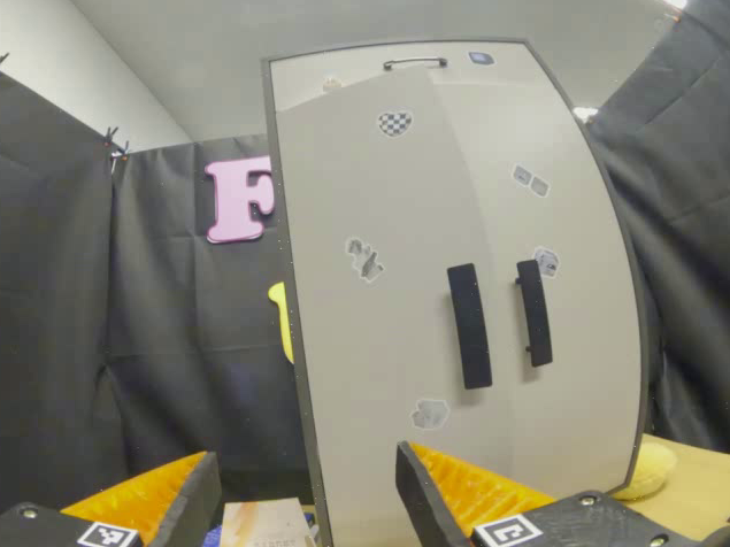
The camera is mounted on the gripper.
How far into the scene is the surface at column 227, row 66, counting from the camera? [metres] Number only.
1.806
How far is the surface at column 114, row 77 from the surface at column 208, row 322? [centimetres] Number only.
180.7
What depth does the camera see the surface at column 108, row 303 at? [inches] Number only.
34.3
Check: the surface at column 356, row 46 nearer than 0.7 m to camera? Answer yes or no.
yes
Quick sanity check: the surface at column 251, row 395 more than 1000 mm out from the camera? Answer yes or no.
no
